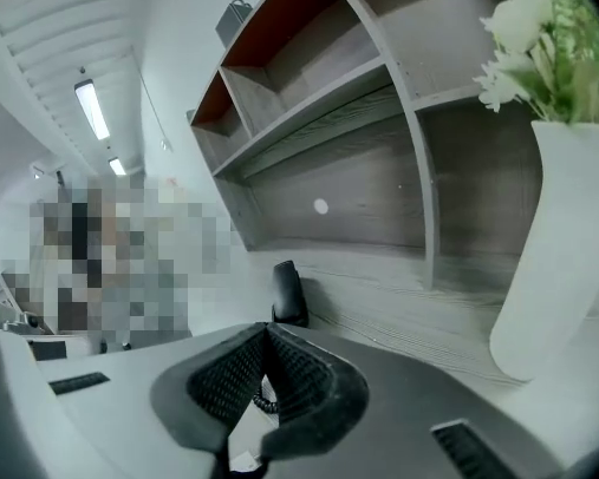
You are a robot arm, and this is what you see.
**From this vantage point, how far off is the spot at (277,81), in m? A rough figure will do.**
around 0.37 m

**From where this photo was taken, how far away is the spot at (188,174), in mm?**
around 1152 mm

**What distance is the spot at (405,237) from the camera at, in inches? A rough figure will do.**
around 16 in

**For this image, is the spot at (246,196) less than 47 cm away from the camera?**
no

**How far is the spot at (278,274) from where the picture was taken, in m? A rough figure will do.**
around 0.35 m

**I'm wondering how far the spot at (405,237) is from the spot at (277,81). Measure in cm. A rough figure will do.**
around 50 cm

